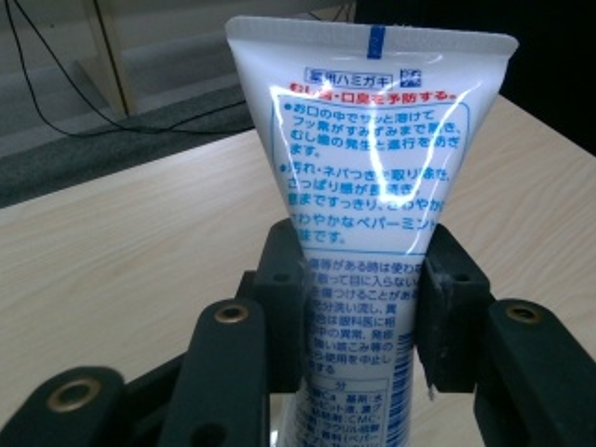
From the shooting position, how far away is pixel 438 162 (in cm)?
8.3

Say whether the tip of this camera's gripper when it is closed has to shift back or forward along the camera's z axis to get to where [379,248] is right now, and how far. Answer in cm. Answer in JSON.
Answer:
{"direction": "back", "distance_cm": 2.9}

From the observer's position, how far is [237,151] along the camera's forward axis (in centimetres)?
43.0

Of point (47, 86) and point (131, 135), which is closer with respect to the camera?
point (131, 135)

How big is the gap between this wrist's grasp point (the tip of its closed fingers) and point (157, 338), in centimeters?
23.1

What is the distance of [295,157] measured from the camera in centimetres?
8.5

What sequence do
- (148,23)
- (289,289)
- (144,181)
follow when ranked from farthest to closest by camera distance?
(148,23) > (144,181) > (289,289)

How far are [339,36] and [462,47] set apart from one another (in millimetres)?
25

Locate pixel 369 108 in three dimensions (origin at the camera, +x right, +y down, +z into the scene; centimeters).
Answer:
(1.5, -2.4, 8.3)

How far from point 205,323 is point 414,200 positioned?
48 mm

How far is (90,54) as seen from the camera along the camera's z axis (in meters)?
1.26

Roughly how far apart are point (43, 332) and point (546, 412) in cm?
32.7

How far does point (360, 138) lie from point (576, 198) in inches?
17.75

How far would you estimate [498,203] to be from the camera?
411 millimetres

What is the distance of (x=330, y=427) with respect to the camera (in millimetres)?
89

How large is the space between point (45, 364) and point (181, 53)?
5.534 feet

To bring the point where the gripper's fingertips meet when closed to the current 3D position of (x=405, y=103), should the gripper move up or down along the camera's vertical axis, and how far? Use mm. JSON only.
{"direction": "up", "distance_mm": 32}

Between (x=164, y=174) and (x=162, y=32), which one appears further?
(x=162, y=32)

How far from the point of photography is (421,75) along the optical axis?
82 millimetres

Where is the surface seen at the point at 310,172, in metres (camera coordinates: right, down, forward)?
(0.003, -0.011, 0.085)

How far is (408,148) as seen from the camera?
0.271ft

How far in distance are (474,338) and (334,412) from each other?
35 millimetres

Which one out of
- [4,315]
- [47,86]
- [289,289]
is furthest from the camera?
[47,86]

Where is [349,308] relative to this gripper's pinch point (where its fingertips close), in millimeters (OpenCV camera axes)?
(-4, 10, -27)

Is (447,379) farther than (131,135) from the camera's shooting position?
No

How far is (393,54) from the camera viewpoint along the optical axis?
0.08 metres

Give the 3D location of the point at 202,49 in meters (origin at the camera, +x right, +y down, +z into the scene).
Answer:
(-0.410, -0.748, 1.752)
